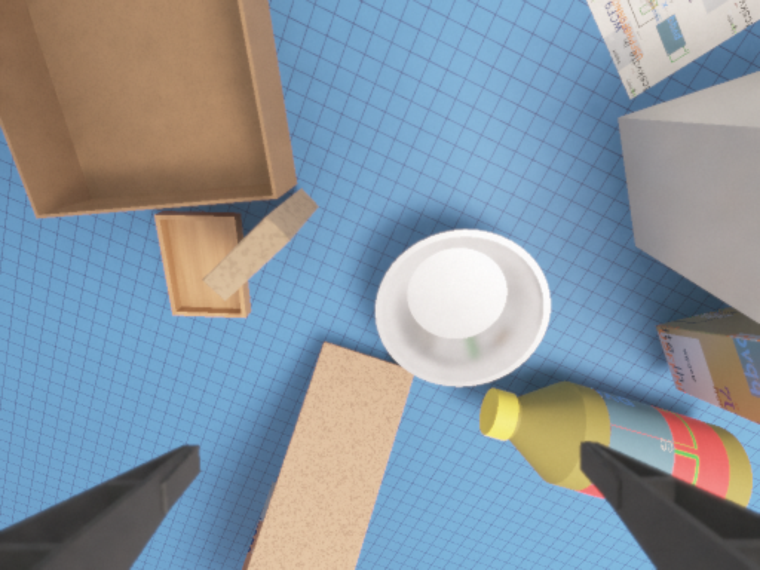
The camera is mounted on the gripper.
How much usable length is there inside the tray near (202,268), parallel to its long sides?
Roughly 0.062 m.
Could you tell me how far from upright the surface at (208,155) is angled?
Roughly 90°.
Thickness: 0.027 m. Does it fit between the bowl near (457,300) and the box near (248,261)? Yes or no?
Yes.
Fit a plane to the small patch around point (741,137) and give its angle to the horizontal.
Roughly 90°.
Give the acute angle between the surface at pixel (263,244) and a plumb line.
Roughly 90°.
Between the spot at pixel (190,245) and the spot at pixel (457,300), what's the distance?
Roughly 0.174 m.
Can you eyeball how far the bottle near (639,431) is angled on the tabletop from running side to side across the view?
Roughly 17°.
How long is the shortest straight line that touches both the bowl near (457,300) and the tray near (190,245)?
Roughly 0.089 m.
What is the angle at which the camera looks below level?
Roughly 68°.
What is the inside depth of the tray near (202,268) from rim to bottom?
Roughly 0.008 m.
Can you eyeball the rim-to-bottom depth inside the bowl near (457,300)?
Roughly 0.027 m.
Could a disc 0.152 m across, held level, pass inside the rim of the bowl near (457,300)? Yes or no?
No.
